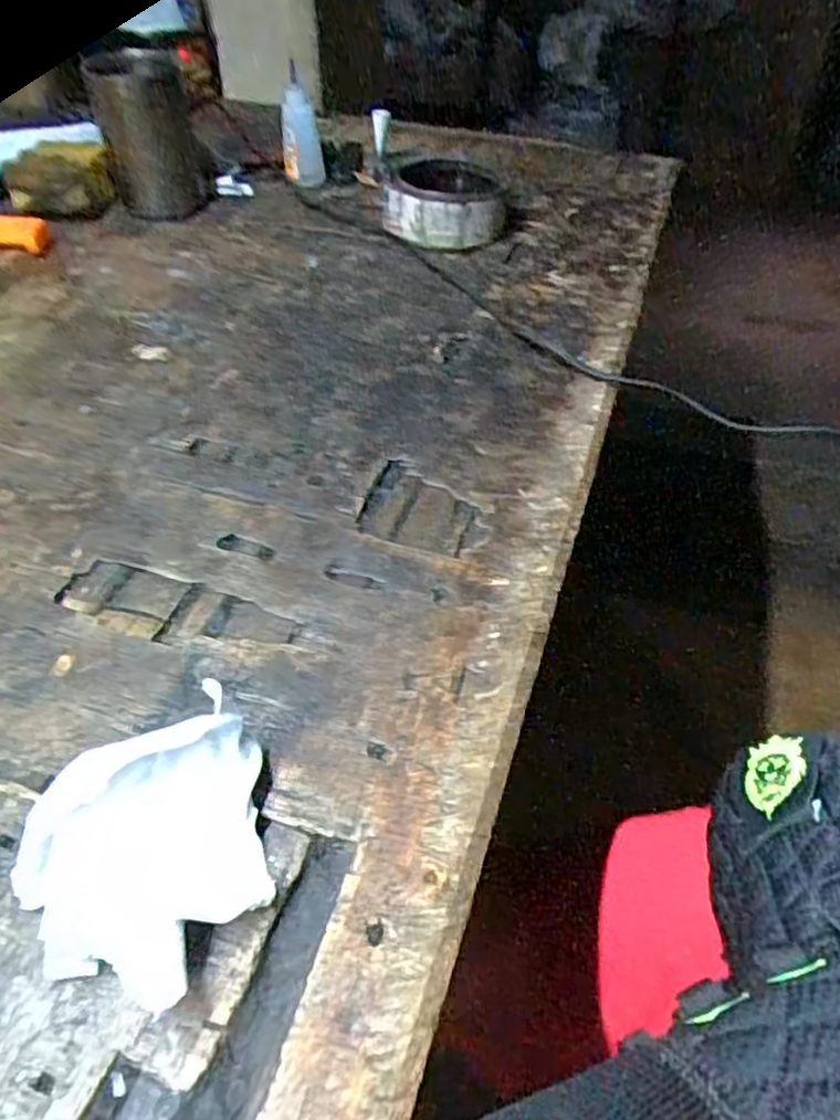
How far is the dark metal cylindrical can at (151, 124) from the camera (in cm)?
60.8
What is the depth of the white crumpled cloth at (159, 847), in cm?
24.9
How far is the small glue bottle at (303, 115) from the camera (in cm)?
64.7
